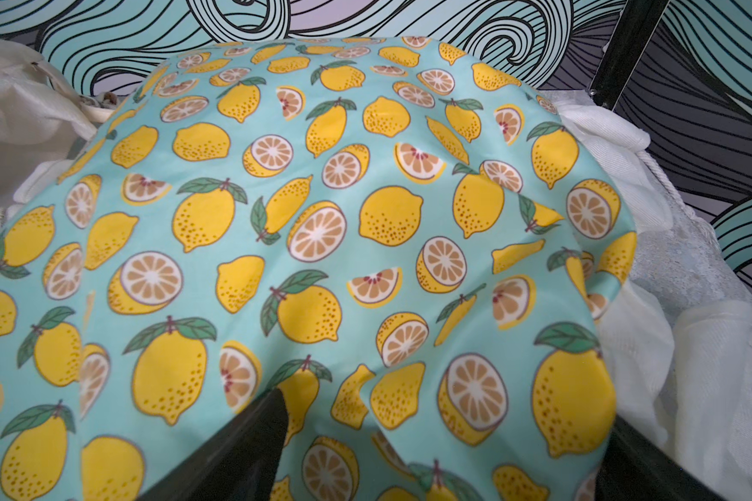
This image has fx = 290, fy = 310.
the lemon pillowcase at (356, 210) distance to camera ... 10.4 centimetres.
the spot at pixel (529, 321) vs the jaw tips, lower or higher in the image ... Higher.
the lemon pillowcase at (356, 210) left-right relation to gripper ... Left.
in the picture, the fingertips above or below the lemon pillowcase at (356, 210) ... Below.
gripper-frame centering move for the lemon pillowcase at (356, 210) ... Left: 2.6 centimetres / up: 5.1 centimetres.
